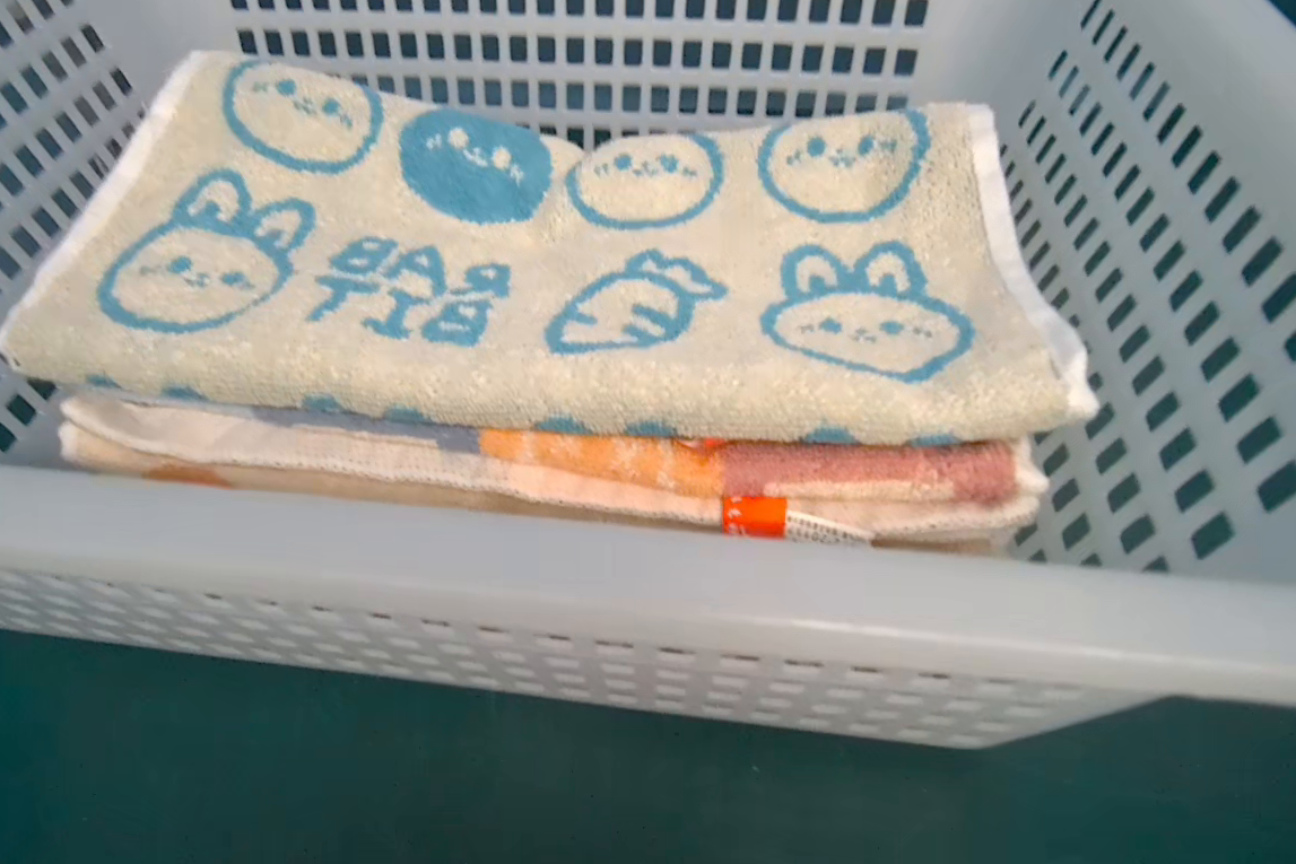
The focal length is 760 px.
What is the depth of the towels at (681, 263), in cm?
19.6
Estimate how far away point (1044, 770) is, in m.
0.171
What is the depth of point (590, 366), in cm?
17.7
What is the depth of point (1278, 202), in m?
0.140
